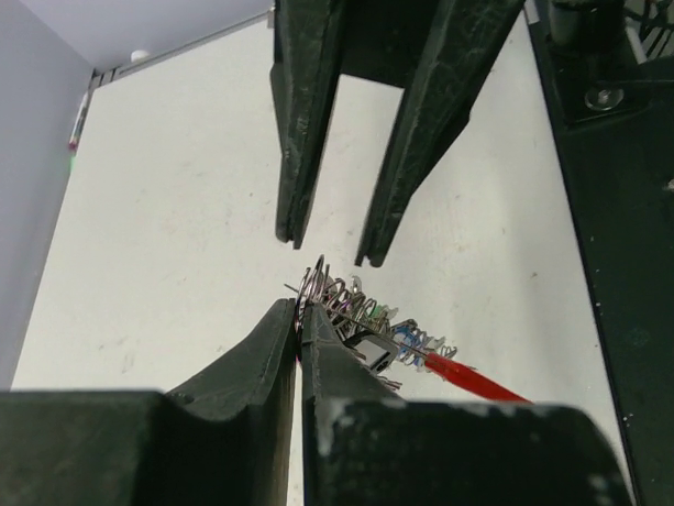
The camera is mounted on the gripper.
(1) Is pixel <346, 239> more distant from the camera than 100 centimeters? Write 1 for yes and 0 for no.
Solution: 0
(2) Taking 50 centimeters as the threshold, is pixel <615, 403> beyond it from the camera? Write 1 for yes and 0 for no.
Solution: 0
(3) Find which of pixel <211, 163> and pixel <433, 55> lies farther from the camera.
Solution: pixel <211, 163>
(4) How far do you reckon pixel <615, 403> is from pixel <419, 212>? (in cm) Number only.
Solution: 23.3
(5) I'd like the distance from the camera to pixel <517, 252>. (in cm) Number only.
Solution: 43.0
